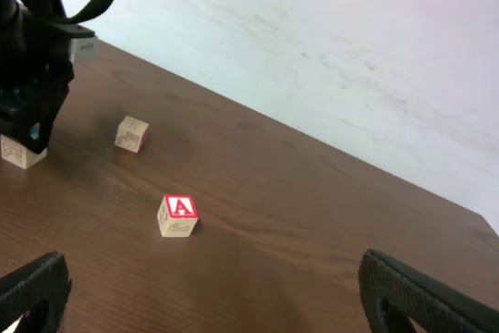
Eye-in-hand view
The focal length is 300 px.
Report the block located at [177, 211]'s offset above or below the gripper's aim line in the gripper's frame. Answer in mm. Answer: Move the gripper 89 millimeters down.
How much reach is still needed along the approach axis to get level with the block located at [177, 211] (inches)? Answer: Around 6.8 inches forward.
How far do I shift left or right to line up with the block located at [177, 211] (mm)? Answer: Best guess: 31 millimeters to the left.
